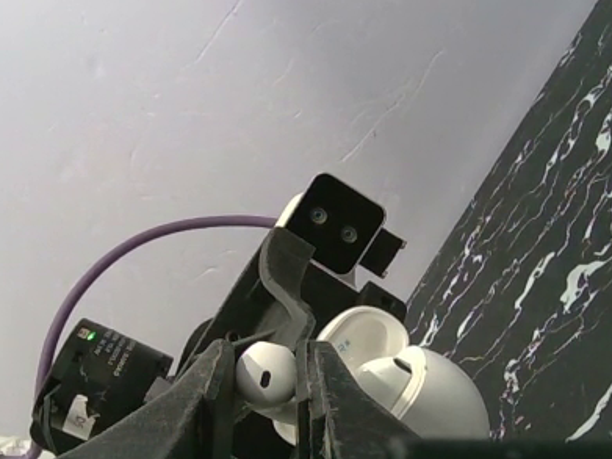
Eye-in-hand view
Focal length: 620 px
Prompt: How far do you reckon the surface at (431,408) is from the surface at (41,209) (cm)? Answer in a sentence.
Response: The distance from the surface at (431,408) to the surface at (41,209) is 61.3 centimetres.

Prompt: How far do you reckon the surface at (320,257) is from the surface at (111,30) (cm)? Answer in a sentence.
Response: The distance from the surface at (320,257) to the surface at (111,30) is 45.6 centimetres.

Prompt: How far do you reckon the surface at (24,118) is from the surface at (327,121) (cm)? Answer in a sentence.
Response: The distance from the surface at (24,118) to the surface at (327,121) is 32.0 centimetres.

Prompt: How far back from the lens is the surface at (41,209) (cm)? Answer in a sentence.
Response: The z-distance from the camera to the surface at (41,209) is 66.2 centimetres.

